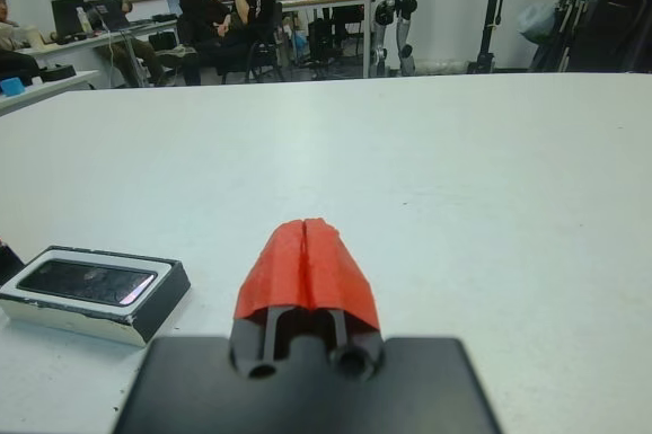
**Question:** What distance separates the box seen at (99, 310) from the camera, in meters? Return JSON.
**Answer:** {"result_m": 0.175}

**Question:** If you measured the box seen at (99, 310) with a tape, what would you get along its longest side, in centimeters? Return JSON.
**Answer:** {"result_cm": 10.7}

